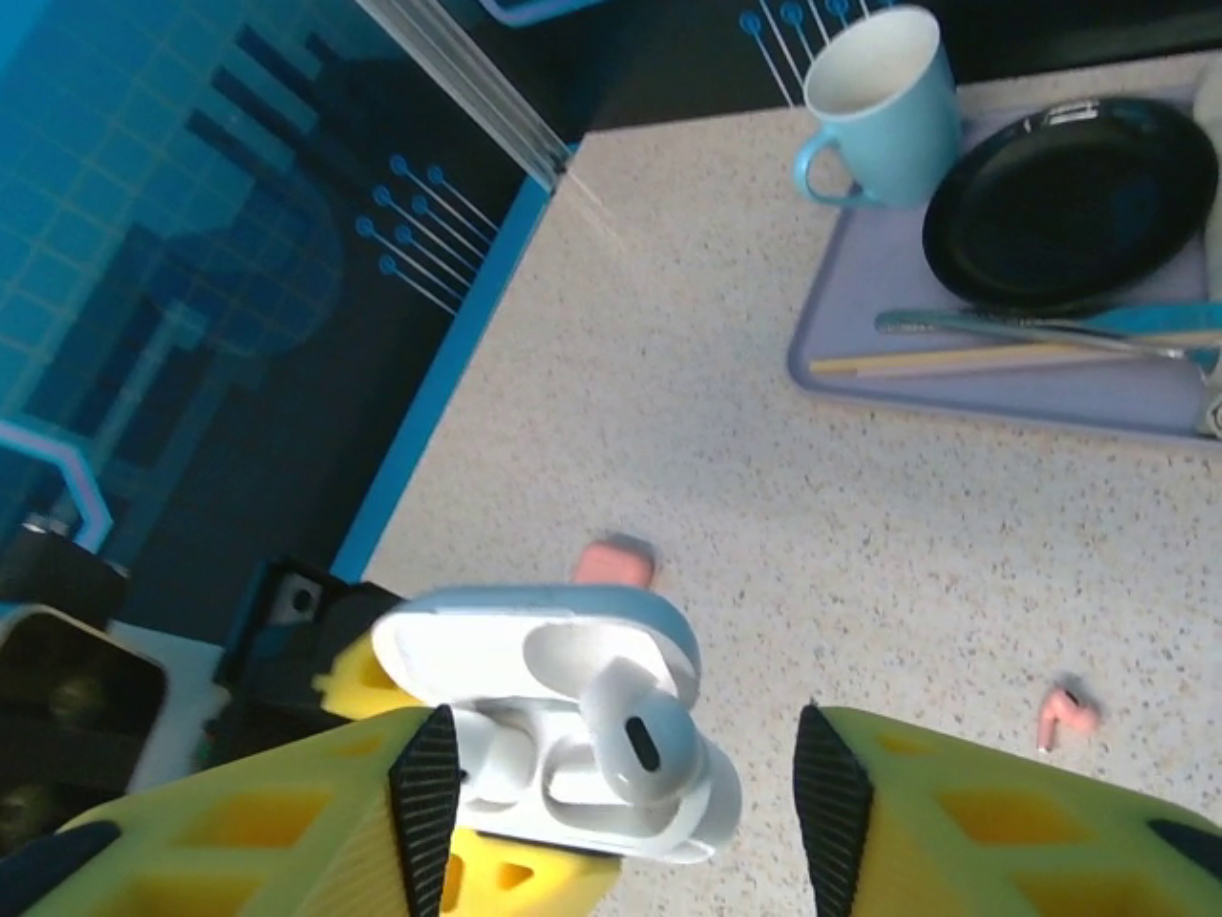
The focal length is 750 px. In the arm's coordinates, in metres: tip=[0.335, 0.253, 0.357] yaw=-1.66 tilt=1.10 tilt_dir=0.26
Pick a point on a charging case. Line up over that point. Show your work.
Charging case: at (510, 654)
Going straight down, the gripper lands at: (644, 749)
Offset right in the picture ≈ -0.025 m
Offset up in the picture ≈ 0.017 m
Picture right, in the arm's axes = (cos(yaw), sin(yaw)) = (cos(-1.66), sin(-1.66)) = (-0.089, -0.996)
Picture up, in the arm's axes = (-sin(yaw), cos(yaw)) = (0.996, -0.089)
Move = offset right * picture right + offset up * picture up = -0.025 * (-0.089, -0.996) + 0.017 * (0.996, -0.089) = (0.019, 0.023) m
Target = tip + move = (0.335, 0.253) + (0.019, 0.023) = (0.354, 0.276) m
Length of the move = sqrt(0.019^2 + 0.023^2) = 0.030 m
Lined up to begin with (within 0.02 m)? 0.030 >= 0.02, so no
